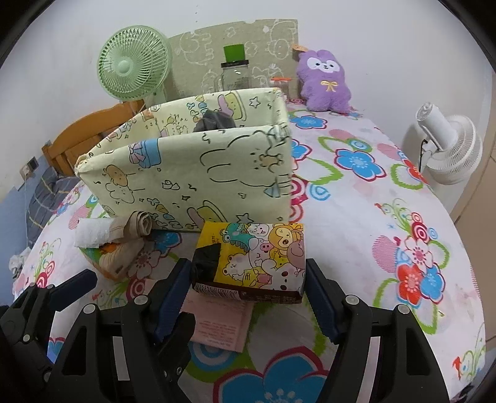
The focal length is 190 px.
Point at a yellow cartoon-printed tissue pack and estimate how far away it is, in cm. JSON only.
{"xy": [250, 260], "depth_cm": 11.2}
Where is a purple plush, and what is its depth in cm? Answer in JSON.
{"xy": [324, 81], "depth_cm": 37.1}
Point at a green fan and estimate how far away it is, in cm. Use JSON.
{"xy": [133, 68], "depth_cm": 29.2}
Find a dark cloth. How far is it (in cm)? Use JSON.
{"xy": [213, 122], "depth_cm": 19.8}
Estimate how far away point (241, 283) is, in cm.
10.5
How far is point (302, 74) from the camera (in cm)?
40.2
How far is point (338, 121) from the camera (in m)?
0.358
